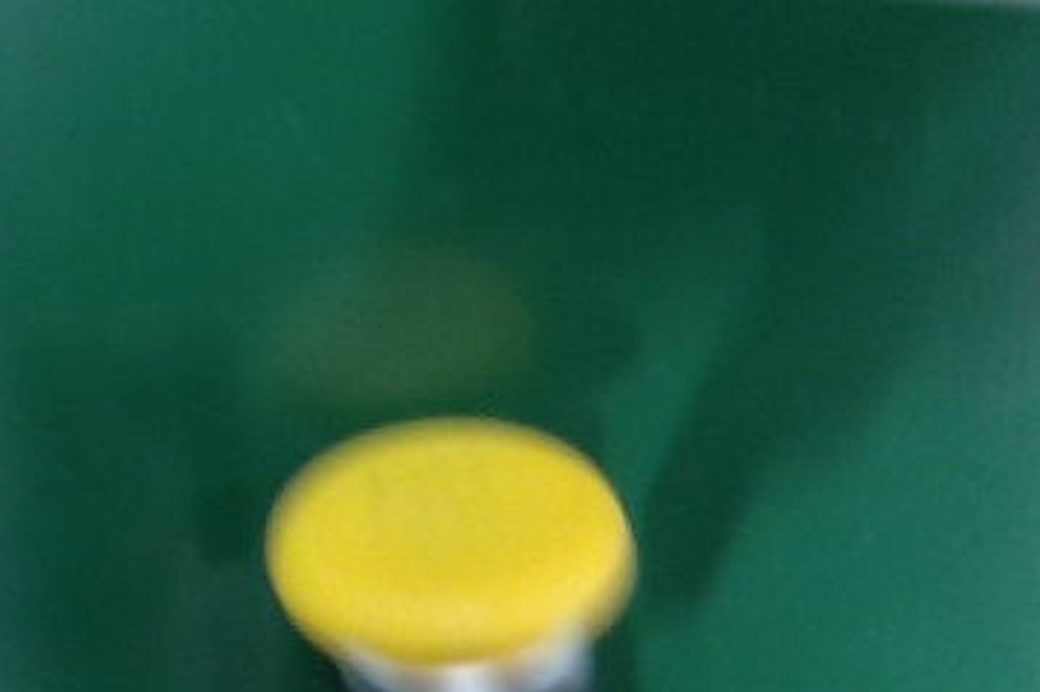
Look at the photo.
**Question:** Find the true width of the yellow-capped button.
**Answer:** I'd say 39 millimetres.

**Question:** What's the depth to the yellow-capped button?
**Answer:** Roughly 139 millimetres.

